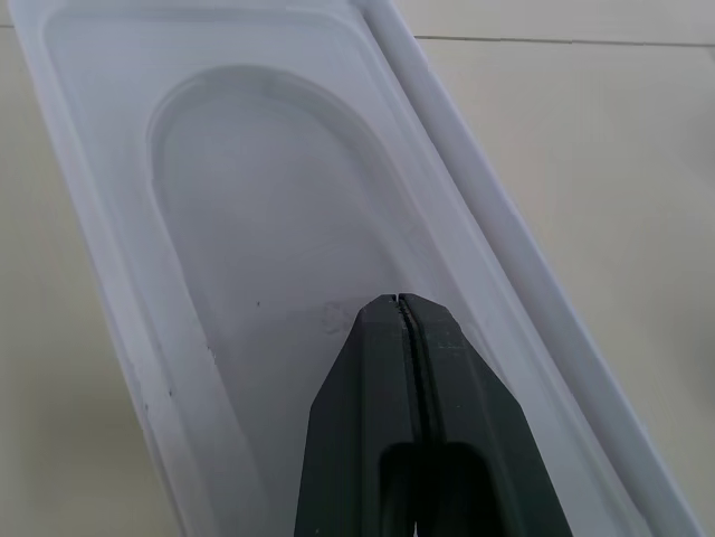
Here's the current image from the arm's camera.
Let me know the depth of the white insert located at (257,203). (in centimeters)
10.7 centimeters.

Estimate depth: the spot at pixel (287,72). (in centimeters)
12.2 centimeters.

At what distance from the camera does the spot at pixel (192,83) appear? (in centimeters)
11.0 centimeters.

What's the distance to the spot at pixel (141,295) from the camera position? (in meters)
0.085 meters.

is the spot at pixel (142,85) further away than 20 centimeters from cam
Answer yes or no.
No.

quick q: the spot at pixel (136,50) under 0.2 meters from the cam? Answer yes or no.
Yes.

